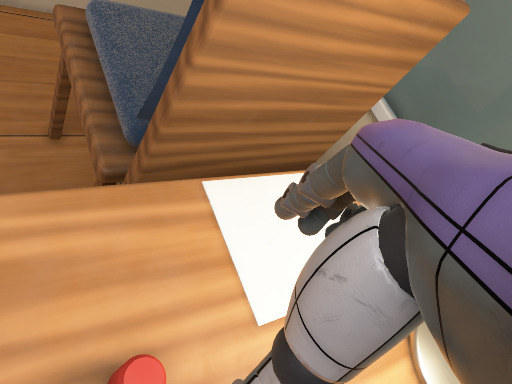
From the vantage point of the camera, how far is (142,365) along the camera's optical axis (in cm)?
34.9

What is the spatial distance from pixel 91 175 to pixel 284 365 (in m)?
1.326

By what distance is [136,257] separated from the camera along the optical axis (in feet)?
1.516

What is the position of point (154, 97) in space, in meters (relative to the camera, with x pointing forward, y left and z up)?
(0.694, 0.182, 0.170)

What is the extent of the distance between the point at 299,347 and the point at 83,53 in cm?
99.5

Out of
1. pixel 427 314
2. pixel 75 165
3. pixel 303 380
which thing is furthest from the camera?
pixel 75 165

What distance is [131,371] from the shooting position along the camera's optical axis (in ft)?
1.122

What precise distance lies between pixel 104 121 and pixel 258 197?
441 millimetres

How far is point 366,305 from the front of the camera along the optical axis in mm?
86

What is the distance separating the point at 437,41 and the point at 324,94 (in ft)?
0.759

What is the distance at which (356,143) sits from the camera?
128 millimetres

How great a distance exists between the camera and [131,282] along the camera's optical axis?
443 mm

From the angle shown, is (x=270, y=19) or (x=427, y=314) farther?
(x=270, y=19)

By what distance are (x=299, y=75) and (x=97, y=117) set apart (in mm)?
464

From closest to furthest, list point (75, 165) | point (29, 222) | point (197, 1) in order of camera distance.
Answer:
point (29, 222), point (197, 1), point (75, 165)

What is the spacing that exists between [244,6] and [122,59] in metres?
0.490

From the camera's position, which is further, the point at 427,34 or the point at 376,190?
the point at 427,34

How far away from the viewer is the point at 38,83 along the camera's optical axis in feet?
4.569

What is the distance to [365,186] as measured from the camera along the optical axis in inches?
4.38

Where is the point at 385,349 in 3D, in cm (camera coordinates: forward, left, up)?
(9.3, -3.1, -3.8)

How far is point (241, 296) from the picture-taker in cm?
50.4

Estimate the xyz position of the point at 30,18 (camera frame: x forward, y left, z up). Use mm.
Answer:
(1536, 897, 690)

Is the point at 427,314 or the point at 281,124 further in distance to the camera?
the point at 281,124
